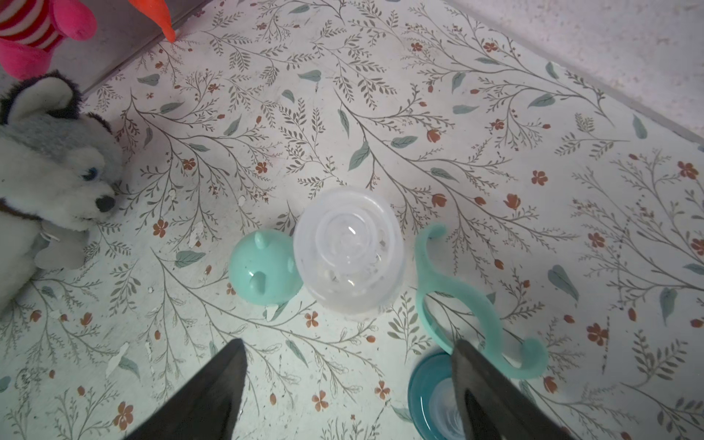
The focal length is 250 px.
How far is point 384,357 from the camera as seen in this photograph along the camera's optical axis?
0.732ft

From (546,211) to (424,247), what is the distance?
143 mm

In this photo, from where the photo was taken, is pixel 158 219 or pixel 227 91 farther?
pixel 227 91

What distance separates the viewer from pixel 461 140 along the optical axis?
282 millimetres

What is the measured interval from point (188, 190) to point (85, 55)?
9.71 inches

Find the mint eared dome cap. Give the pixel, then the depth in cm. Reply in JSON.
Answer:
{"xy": [263, 270], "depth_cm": 20.3}

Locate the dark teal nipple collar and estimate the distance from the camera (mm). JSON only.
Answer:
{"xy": [430, 392], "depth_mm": 193}

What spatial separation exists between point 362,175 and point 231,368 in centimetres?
22.1

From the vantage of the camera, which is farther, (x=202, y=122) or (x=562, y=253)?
(x=202, y=122)

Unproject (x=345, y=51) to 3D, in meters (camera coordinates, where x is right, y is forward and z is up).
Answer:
(-0.004, 0.333, 0.208)

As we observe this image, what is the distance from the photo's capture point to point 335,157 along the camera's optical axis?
287mm

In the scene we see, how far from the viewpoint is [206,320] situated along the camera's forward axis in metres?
0.24

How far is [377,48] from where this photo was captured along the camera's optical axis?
13.05 inches

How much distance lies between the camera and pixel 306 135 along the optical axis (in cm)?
29.8

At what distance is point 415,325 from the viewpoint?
22.9 centimetres

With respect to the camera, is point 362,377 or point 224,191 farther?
point 224,191

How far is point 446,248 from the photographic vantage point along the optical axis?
0.25m

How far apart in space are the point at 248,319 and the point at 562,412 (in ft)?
0.93

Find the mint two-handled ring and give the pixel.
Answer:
[420,266]

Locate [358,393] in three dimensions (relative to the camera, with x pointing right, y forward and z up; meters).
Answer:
(0.009, 0.216, -0.146)
